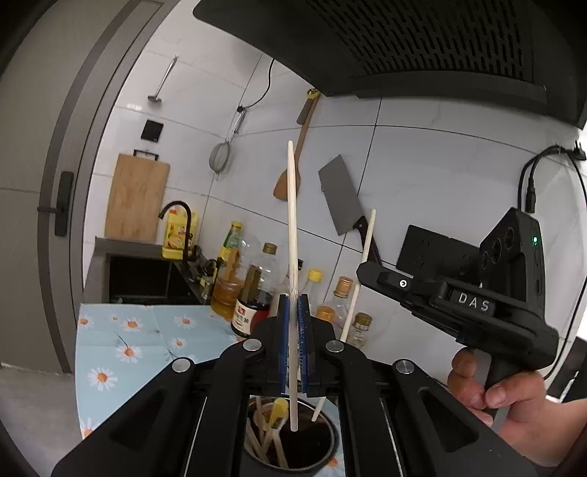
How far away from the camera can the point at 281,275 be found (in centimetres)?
55.7

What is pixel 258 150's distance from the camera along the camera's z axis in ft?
2.55

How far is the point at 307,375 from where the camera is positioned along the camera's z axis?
6.8cm

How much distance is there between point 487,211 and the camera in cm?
28.8

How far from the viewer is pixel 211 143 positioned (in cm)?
95.5

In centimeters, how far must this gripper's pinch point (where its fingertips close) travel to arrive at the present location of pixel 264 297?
44.7

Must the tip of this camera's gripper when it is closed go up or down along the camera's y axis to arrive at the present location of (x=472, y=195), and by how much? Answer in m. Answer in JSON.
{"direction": "up", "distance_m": 0.125}

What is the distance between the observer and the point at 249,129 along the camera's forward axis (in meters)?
0.85

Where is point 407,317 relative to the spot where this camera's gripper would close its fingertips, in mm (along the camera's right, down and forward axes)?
(216, 103, 250)

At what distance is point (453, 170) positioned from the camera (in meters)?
0.34

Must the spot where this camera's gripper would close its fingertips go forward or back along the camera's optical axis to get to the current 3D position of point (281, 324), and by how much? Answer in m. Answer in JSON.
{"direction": "back", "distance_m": 0.038}

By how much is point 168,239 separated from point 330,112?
0.83 metres

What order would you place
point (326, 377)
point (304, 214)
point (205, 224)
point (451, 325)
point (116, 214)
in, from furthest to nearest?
point (205, 224), point (116, 214), point (304, 214), point (451, 325), point (326, 377)

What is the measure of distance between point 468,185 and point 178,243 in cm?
105.1

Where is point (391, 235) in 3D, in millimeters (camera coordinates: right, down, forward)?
(192, -21, 423)

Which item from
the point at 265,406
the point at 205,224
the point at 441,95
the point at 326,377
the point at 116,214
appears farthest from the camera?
the point at 205,224

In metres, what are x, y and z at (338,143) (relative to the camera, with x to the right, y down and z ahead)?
(0.111, -0.262, 0.532)

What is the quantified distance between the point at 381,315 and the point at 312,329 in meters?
0.38

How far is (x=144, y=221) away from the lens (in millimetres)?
842

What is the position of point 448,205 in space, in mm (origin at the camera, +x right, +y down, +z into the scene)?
(282, -74, 343)

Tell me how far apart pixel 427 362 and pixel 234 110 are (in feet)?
4.03

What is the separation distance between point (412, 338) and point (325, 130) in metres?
0.55

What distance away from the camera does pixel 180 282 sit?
820 millimetres

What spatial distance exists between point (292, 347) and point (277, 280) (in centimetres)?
43.6

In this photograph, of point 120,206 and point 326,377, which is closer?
point 326,377

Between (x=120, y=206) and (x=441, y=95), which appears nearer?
(x=441, y=95)

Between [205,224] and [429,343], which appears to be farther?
[205,224]
